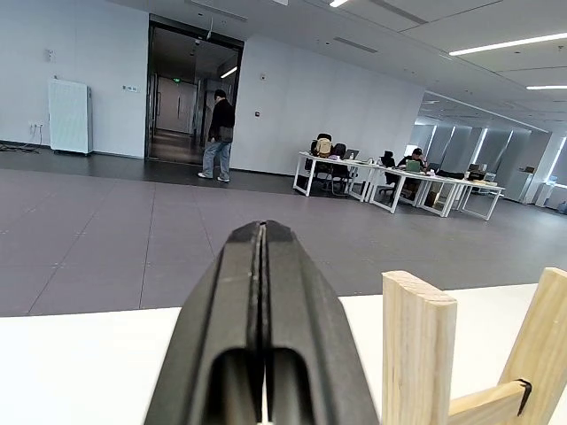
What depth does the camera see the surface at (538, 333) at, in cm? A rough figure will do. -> 19
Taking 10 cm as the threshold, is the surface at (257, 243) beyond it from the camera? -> No
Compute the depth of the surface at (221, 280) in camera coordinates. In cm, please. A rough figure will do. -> 7
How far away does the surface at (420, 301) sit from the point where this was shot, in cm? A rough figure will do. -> 14
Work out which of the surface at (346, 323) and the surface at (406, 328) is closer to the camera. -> surface at (346, 323)
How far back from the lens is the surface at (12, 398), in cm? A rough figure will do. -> 26
